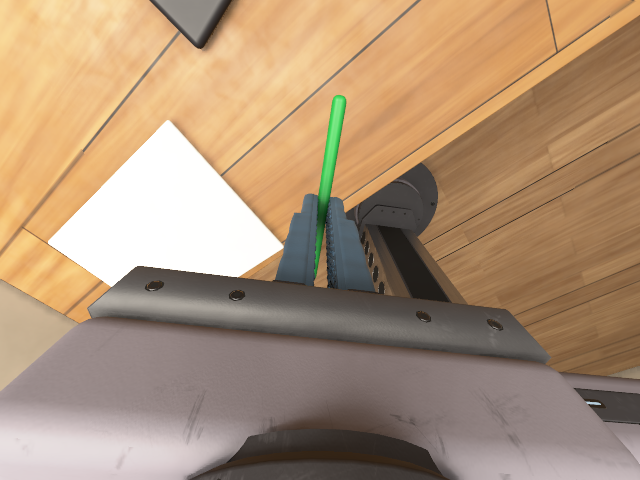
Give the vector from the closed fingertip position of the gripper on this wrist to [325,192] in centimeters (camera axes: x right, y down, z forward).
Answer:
(0.3, -1.1, -1.6)

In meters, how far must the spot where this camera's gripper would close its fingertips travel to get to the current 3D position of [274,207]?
0.19

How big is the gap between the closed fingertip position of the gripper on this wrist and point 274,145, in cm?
17.5

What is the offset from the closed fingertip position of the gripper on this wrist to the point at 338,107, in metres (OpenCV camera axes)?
(0.011, -0.063, -0.045)

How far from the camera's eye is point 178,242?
397mm

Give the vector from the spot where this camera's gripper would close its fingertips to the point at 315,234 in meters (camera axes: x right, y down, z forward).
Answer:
(-0.004, 0.024, -0.069)

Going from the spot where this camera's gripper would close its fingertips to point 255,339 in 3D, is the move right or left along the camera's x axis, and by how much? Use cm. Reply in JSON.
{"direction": "left", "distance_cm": 1.8}

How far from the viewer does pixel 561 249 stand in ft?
4.20

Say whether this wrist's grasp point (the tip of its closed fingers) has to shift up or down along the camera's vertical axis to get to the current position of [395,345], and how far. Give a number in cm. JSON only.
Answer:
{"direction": "down", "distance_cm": 5.7}

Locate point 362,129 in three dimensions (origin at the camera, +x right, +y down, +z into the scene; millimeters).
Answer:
(58, -150, 321)

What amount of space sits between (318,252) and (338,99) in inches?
4.81

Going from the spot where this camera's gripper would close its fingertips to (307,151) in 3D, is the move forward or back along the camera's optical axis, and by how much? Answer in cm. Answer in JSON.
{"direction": "forward", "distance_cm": 12.8}

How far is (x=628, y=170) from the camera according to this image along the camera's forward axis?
42.43 inches

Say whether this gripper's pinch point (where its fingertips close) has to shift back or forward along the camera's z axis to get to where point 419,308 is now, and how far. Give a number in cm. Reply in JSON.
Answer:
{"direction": "back", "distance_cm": 12.8}

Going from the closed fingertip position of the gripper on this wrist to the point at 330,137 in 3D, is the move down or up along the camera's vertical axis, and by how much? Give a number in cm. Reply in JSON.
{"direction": "up", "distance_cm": 4.7}

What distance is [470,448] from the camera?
0.149 feet

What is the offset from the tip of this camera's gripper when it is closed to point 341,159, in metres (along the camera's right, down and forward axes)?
(0.029, -0.088, 0.134)

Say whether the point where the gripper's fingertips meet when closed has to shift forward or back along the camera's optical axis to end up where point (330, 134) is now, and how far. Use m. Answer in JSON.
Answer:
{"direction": "back", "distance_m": 0.036}
